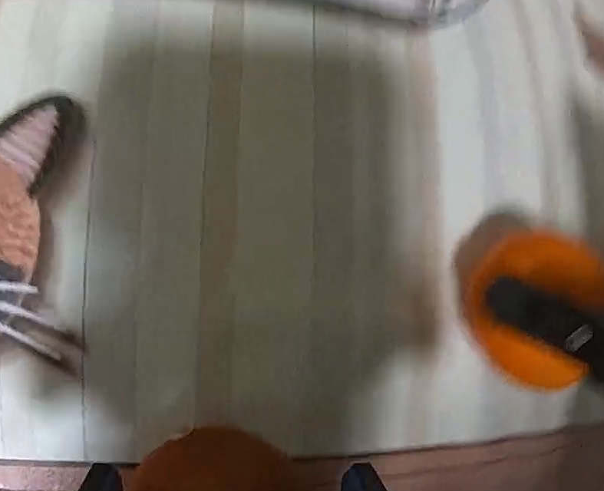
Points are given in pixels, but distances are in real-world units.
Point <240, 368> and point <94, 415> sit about 0.05 m from each other.
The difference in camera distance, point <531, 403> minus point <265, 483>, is 0.10 m.
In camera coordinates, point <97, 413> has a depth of 0.13 m.
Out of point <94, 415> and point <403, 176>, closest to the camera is point <94, 415>.
